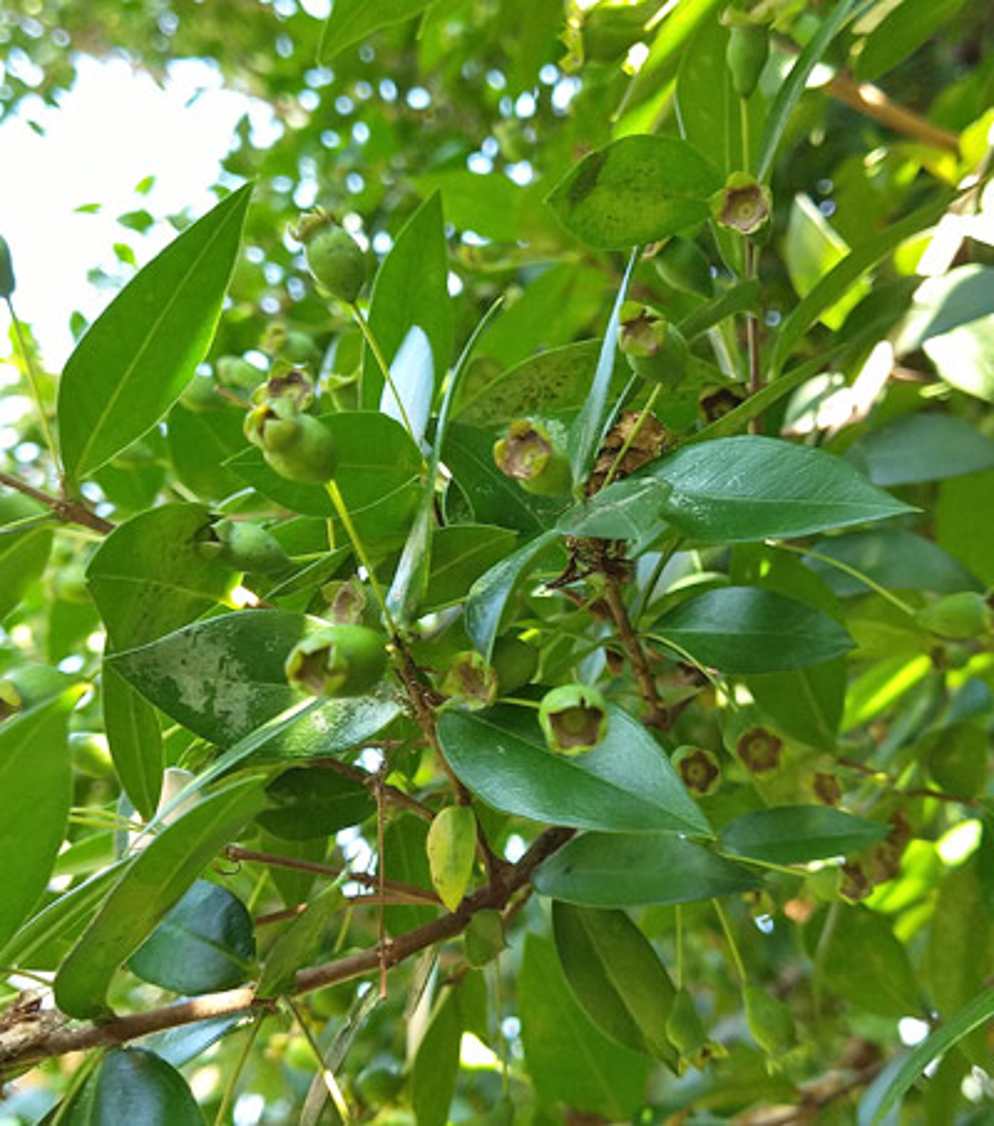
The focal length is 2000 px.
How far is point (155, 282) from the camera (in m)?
0.201
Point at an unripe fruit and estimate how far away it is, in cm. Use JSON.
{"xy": [339, 662], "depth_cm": 16.1}
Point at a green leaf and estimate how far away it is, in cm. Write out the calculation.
Location: (147, 341)
Endpoints: (65, 468), (249, 187)
Size in the image = sqrt((249 - 65)**2 + (468 - 187)**2) = 336 px
Actual size ~ 3.4 cm
Depth = focal length * actual size / size in the image = 2000 * 3.4 / 336 = 20.2 cm
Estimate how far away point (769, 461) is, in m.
0.178
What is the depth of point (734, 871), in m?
0.193
